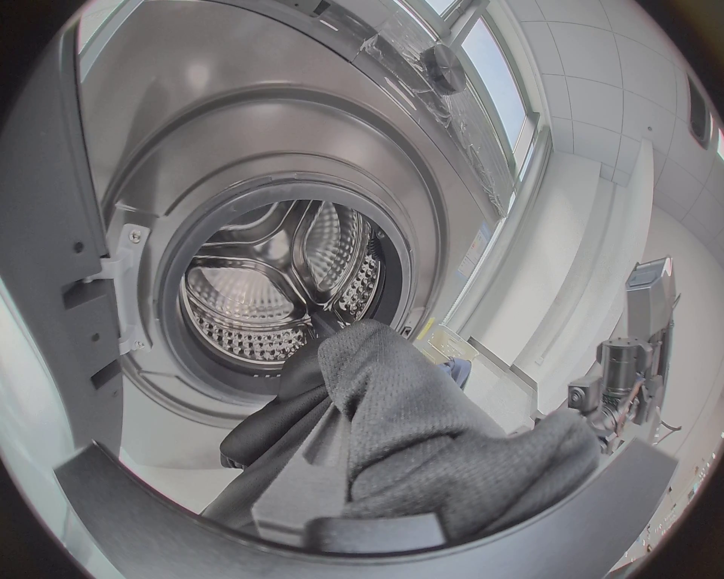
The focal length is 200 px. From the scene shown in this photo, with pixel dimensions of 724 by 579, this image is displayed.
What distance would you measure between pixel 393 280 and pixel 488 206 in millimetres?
217

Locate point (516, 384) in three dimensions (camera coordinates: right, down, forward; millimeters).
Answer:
(1755, 1089, 1711)

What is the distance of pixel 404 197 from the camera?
0.213 meters

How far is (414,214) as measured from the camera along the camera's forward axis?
23.2 cm

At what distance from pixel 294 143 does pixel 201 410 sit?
350 millimetres

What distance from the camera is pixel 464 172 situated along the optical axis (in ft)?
0.733

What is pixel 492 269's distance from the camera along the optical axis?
5.762 ft

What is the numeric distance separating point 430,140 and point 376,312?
276 mm

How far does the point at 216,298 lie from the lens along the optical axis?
41.3cm

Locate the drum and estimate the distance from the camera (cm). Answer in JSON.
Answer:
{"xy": [279, 279], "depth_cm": 48.5}

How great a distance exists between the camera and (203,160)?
103mm

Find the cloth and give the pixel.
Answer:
(423, 423)

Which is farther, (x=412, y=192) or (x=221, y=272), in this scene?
(x=221, y=272)

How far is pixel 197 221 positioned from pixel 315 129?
0.391ft

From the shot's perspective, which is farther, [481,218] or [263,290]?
[263,290]

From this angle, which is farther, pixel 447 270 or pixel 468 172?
pixel 447 270

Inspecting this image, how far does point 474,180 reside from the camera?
239 mm

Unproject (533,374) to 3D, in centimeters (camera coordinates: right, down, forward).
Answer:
(199.7, 100.9, 169.6)

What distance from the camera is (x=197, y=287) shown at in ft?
1.248
